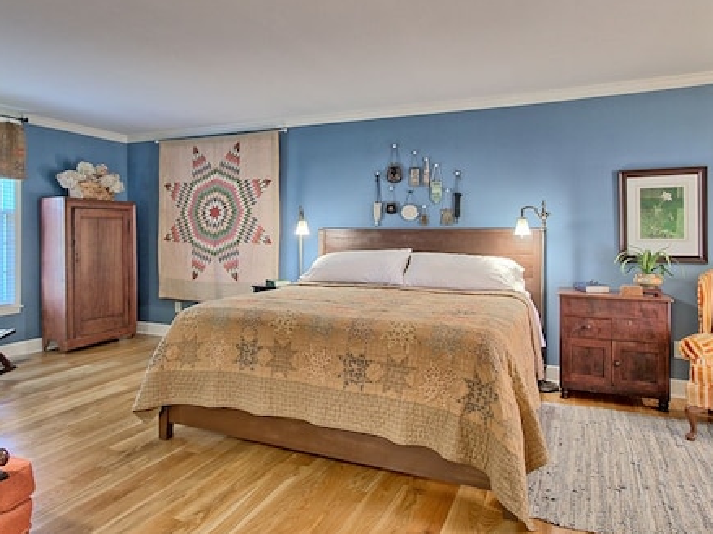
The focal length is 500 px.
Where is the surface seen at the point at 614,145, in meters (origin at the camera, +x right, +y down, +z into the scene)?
(2.04, -0.97, 3.89)

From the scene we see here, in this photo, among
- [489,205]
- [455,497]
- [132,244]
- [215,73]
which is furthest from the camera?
[132,244]

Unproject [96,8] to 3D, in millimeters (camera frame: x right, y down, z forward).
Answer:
(-1347, -1342, 2497)

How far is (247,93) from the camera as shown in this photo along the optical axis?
4094mm

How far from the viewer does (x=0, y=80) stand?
369 centimetres

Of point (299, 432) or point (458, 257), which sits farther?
point (458, 257)

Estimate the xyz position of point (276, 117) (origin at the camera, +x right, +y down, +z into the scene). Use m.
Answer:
(-0.81, -1.53, 4.99)

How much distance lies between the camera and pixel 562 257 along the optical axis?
13.5 feet

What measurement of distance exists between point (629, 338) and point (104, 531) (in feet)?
10.7

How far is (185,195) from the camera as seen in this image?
5606mm

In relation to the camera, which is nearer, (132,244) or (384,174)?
(384,174)

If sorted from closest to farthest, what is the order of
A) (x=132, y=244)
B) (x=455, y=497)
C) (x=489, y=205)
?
(x=455, y=497)
(x=489, y=205)
(x=132, y=244)

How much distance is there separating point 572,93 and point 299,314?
291cm

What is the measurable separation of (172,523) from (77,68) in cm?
302

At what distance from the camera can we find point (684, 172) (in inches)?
145

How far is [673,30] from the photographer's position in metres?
2.80

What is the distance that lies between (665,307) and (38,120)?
5.76 metres

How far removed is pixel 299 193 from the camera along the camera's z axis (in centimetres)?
508

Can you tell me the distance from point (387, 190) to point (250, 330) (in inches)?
93.7

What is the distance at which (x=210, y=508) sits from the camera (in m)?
2.28

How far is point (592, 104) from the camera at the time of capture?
3.94 m

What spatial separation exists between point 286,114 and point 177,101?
3.41ft

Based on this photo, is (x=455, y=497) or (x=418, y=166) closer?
(x=455, y=497)
